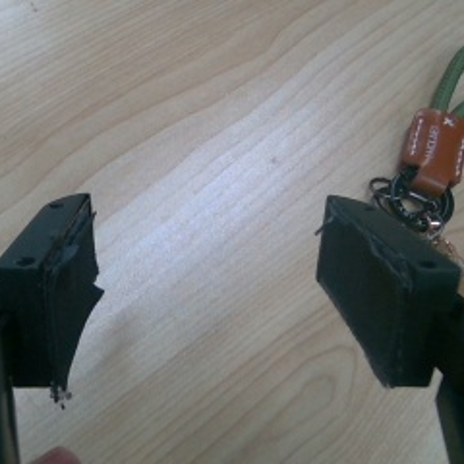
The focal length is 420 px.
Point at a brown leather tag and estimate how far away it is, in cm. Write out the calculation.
Pixel: (439, 130)
Opposite edges: (405, 148), (462, 158)
Apparent size = √((462 - 405)² + (158 - 148)²) = 58 px
Actual size ≈ 2.4 cm
Depth = focal length × actual size / apparent size = 420 × 2.4 / 58 = 17.4 cm
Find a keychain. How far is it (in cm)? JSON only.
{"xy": [412, 196], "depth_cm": 17.7}
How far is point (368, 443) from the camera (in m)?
0.142
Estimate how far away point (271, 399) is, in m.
0.145
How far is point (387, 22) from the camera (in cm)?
22.2
